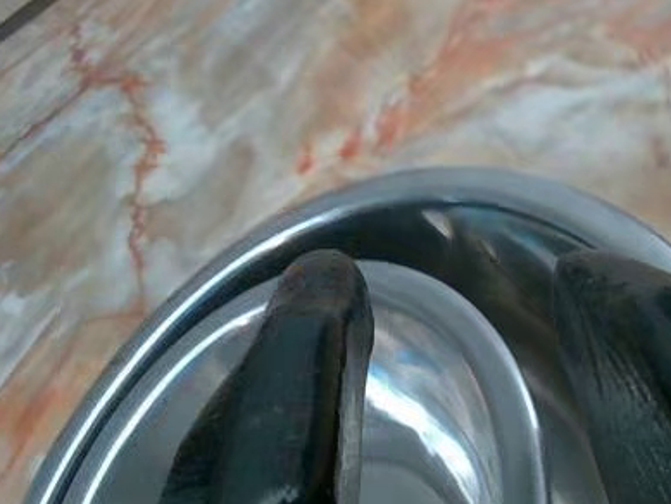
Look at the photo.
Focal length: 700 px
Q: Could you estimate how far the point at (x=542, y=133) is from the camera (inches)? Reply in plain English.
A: The depth of the point at (x=542, y=133) is 8.6 inches.
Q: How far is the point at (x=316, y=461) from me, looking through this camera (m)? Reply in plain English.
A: Relative to the camera, the point at (x=316, y=461) sits at a depth of 0.061 meters.
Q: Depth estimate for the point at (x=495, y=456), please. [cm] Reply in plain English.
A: The estimated depth of the point at (x=495, y=456) from the camera is 12.3 centimeters.
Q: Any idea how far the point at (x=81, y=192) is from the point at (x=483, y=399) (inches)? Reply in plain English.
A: Going straight from the point at (x=81, y=192) to the point at (x=483, y=399) covers 13.9 inches.
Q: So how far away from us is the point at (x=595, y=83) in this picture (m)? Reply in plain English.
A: The depth of the point at (x=595, y=83) is 0.219 meters.
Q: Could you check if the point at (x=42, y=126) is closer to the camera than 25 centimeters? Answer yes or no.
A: No
